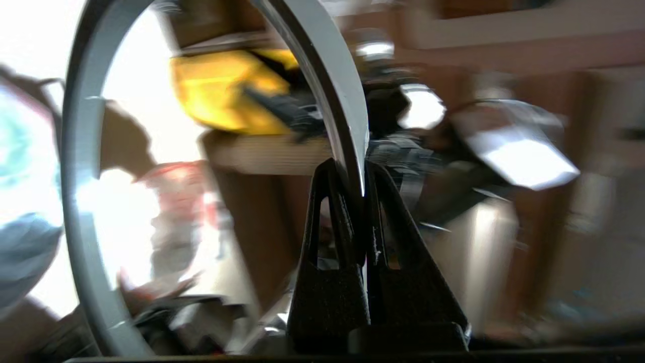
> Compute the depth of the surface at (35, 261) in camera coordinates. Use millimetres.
344 millimetres or so.
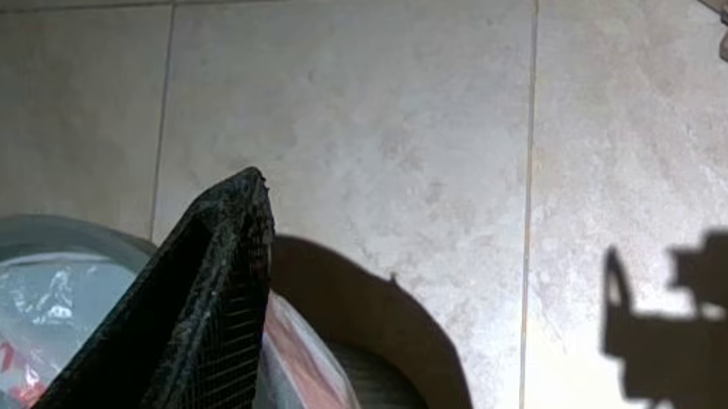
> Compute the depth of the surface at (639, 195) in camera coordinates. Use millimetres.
638 millimetres or so.
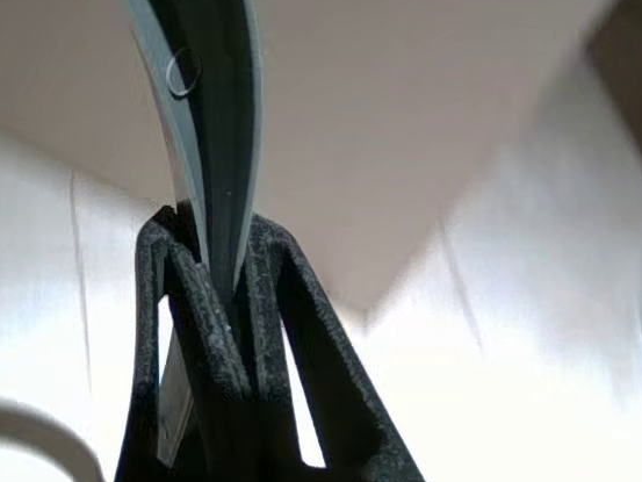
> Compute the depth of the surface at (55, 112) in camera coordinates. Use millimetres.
545 millimetres or so.
